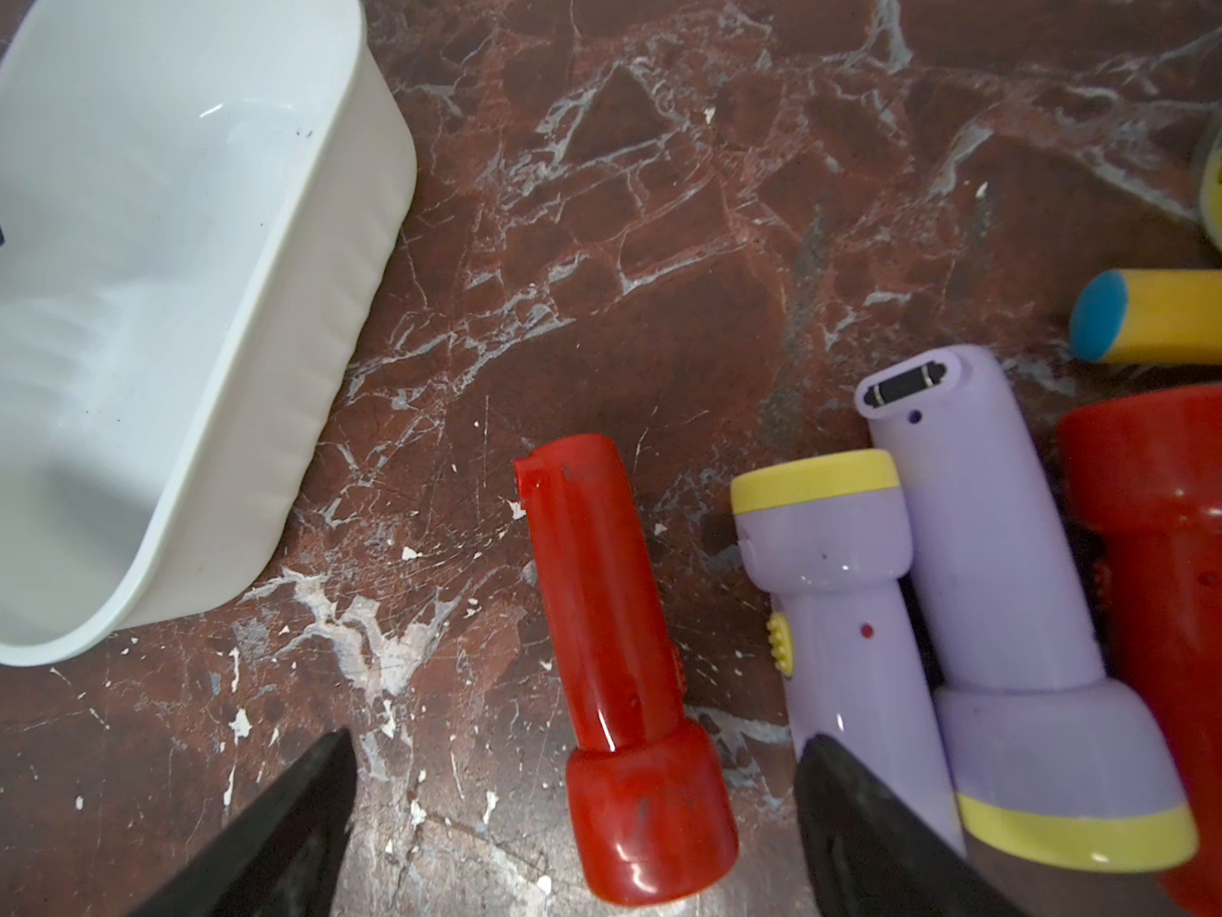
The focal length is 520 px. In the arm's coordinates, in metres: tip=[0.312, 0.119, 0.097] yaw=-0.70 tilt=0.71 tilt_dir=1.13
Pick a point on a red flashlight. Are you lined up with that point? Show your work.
Red flashlight: pixel (607, 635)
Spot straight below the gripper: (615, 694)
Offset right in the picture ≈ -0.002 m
Offset up in the picture ≈ 0.014 m
Picture right, in the arm's axes = (cos(yaw), sin(yaw)) = (cos(-0.70), sin(-0.70)) = (0.765, -0.644)
Picture up, in the arm's axes = (-sin(yaw), cos(yaw)) = (0.644, 0.765)
Move = offset right × picture right + offset up × picture up = -0.002 × (0.765, -0.644) + 0.014 × (0.644, 0.765) = (0.007, 0.012) m
Target = tip + move = (0.312, 0.119) + (0.007, 0.012) = (0.319, 0.131) m
Distance to move = √(0.007² + 0.012²) = 0.014 m
Lined up (within 0.02 m)? 0.014 < 0.02, so yes
